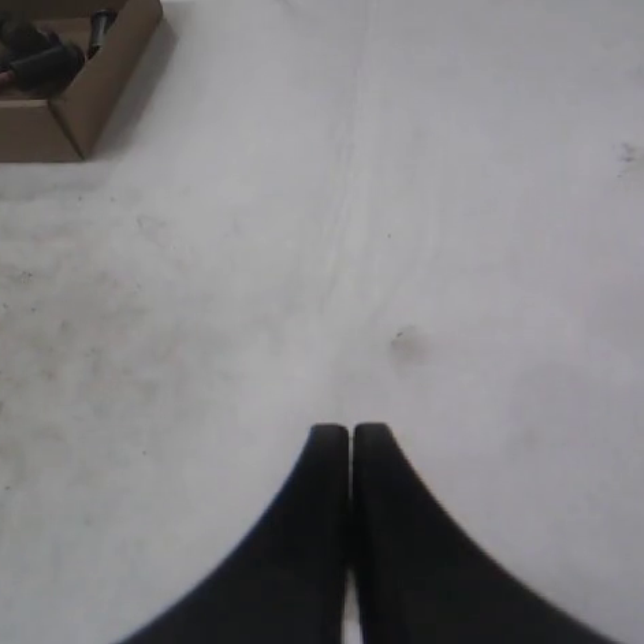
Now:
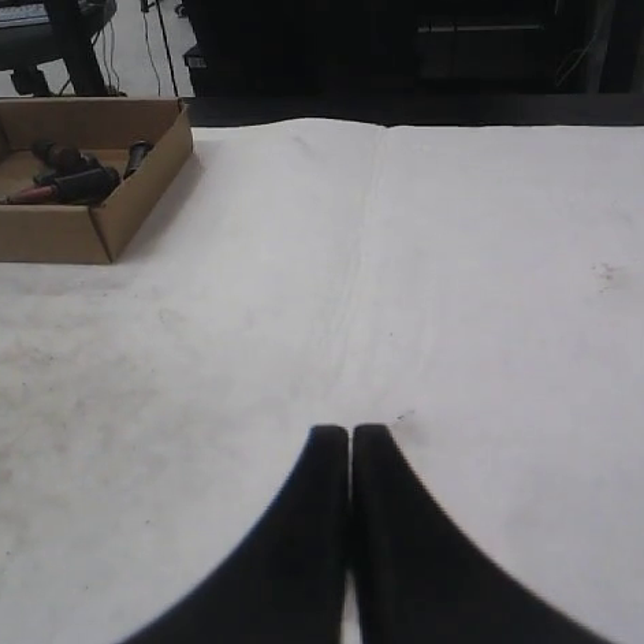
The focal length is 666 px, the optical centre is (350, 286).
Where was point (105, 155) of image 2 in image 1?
[66, 26]
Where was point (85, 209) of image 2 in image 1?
[45, 104]
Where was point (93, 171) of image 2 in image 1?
[53, 50]
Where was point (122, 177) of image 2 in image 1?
[86, 55]
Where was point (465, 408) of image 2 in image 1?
[468, 319]
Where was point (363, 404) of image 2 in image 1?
[360, 319]
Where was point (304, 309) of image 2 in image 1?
[294, 210]
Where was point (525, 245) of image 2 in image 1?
[537, 123]
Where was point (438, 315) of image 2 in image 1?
[439, 212]
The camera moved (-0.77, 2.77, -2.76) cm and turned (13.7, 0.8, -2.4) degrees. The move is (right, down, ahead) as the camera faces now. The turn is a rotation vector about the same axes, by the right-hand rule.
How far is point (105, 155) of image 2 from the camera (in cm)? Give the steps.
Match in image 1: (66, 26)
Lens distortion: small
Without the rotation = (66, 26) rotated by (-13.7, -0.8, 2.4) degrees = (80, 185)
Disparity in y = 185 - 155 = 30 px
Pixels from centre = 185 - 286 = -101 px
Depth = (focal length * move down - pixels from centre * move ahead) / disparity = (666 * 2.77 - (-101) * (-2.76)) / 30 = (1844.82 - 278.76) / 30 = 1566.06 / 30 = 52.2 cm
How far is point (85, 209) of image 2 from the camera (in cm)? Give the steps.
Match in image 1: (45, 104)
Lens distortion: small
Without the rotation = (45, 104) rotated by (-13.7, -0.8, 2.4) degrees = (50, 255)
Disparity in y = 255 - 209 = 46 px
Pixels from centre = 255 - 286 = -31 px
Depth = (focal length * move down - pixels from centre * move ahead) / disparity = (666 * 2.77 - (-31) * (-2.76)) / 46 = (1844.82 - 85.56) / 46 = 1759.26 / 46 = 38.2 cm
